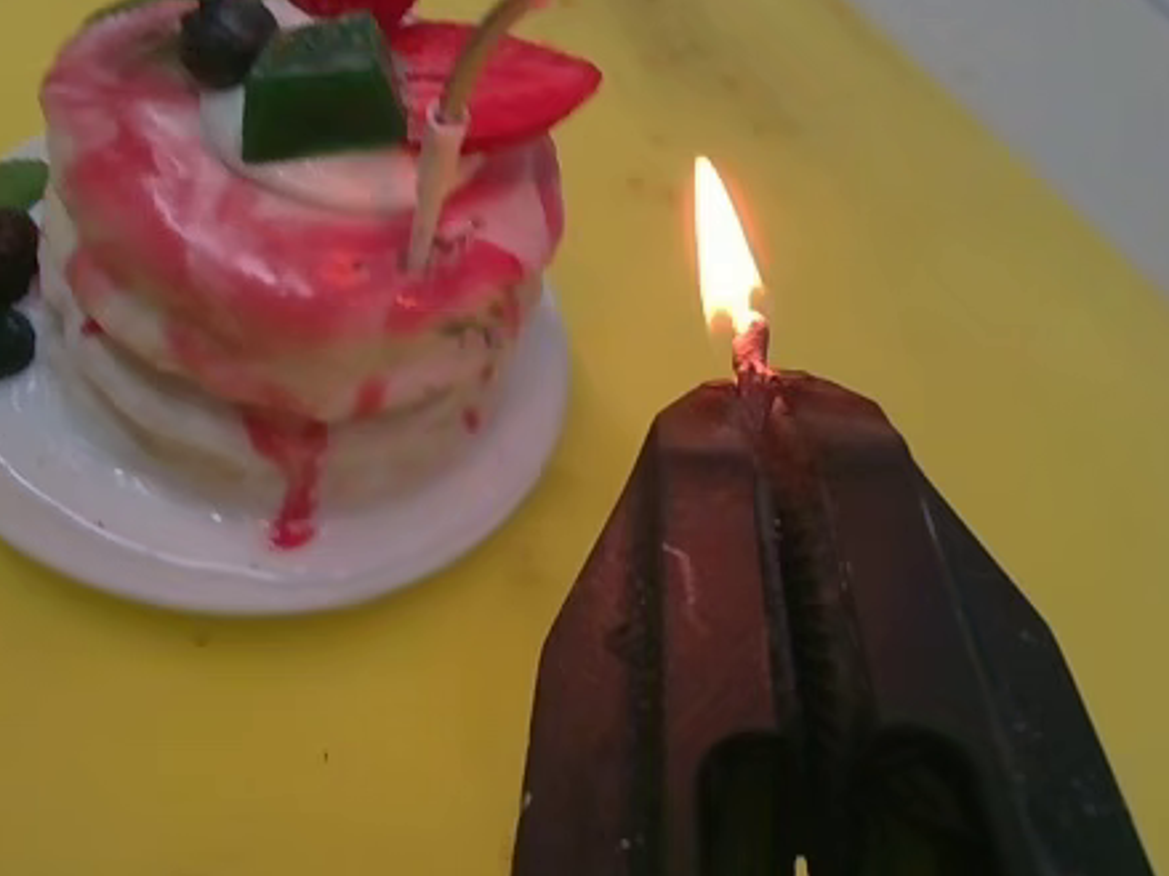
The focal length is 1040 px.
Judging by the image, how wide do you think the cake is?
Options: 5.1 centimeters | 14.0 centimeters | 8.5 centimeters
8.5 centimeters
